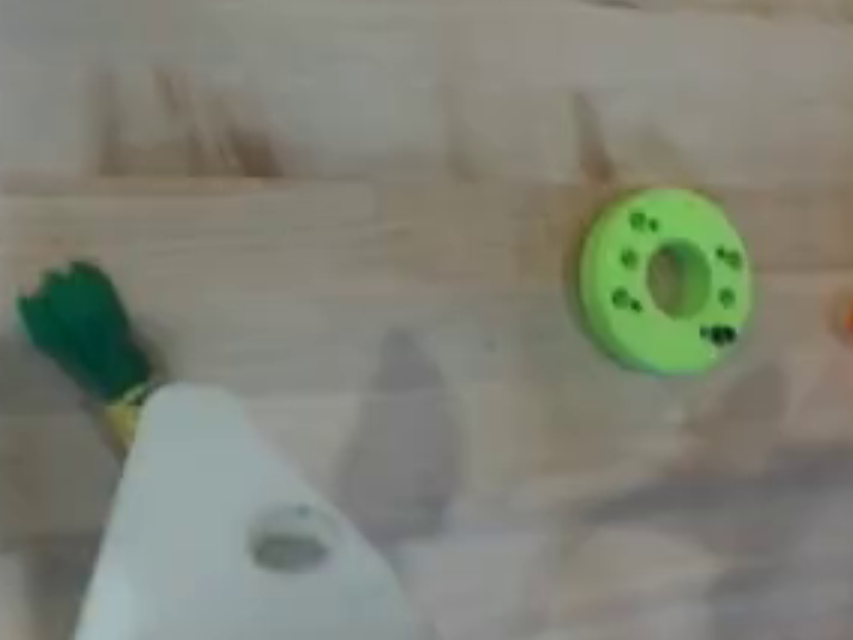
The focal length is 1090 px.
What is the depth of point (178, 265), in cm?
44.6
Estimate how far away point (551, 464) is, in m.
0.505
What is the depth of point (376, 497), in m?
0.466
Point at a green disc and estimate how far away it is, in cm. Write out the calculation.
Position in the image: (665, 283)
Opposite edges: (665, 190), (665, 374)
Size in pixels = 374 - 190 = 184 px
Actual size ≈ 8.8 cm
Depth = focal length * actual size / size in pixels = 1090 * 8.8 / 184 = 52.1 cm
